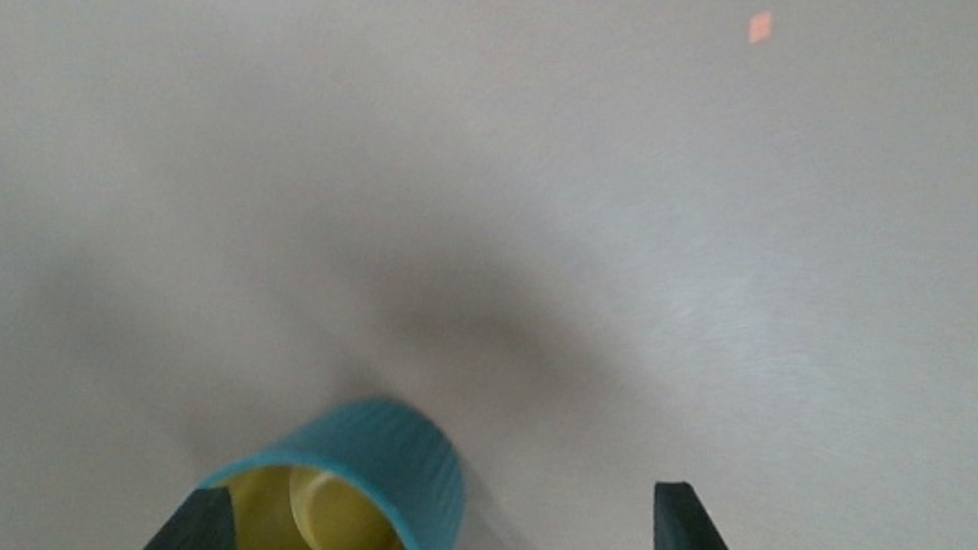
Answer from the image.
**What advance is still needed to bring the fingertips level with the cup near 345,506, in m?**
0.114 m

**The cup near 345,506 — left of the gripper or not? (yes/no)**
Yes

